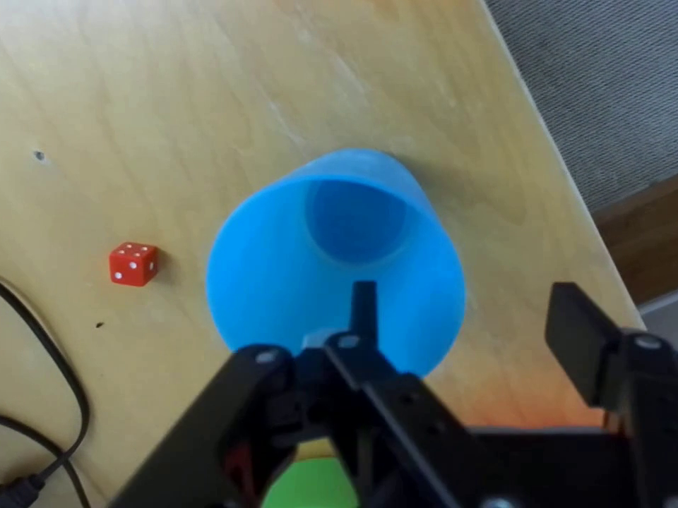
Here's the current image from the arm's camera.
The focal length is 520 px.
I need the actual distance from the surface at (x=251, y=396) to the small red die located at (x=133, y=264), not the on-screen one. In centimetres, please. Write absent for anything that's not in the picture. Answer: 15 centimetres
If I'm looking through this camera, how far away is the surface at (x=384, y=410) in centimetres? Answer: 9 centimetres
